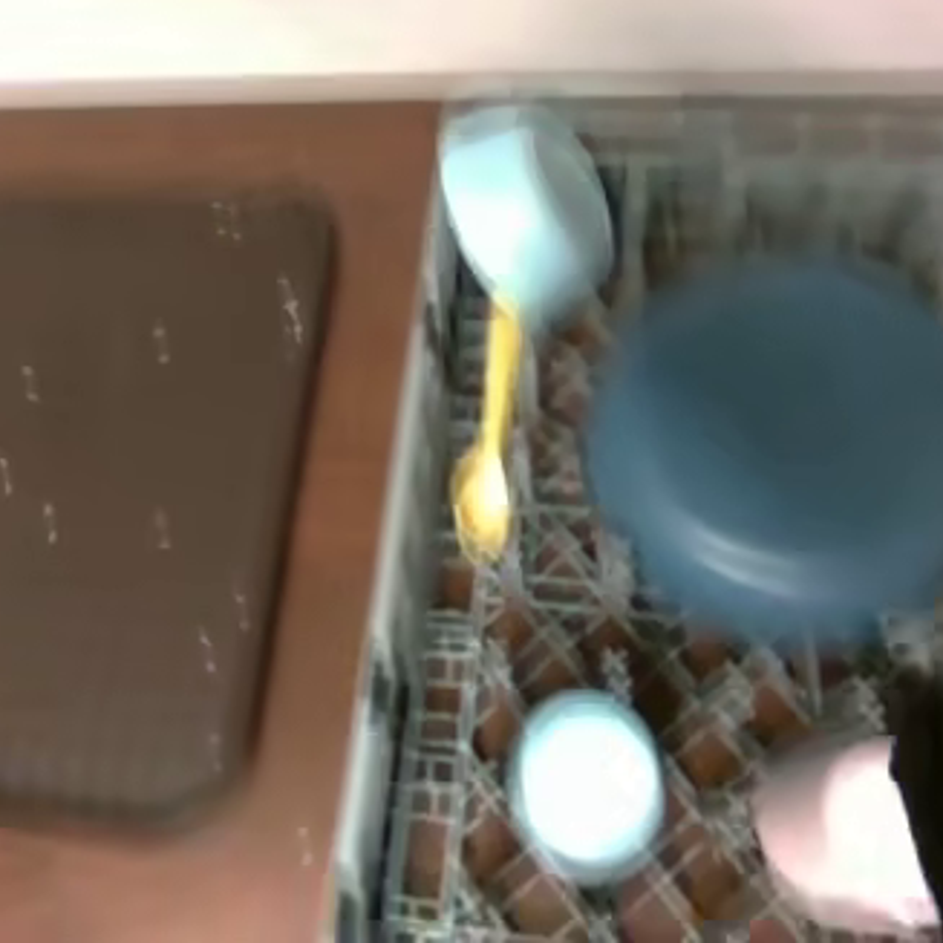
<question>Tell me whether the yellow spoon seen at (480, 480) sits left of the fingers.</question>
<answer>No</answer>
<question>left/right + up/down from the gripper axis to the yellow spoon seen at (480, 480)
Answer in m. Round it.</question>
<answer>0.03 meters right, 0.17 meters down</answer>
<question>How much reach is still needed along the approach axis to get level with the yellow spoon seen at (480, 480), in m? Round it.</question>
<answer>0.39 meters</answer>
